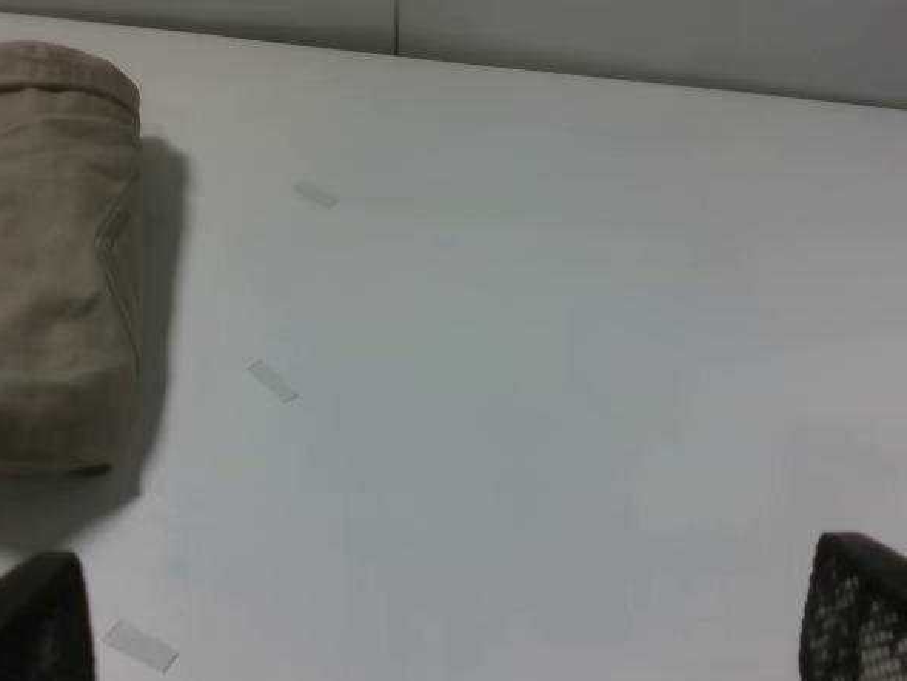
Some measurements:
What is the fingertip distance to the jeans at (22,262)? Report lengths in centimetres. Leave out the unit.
35.1
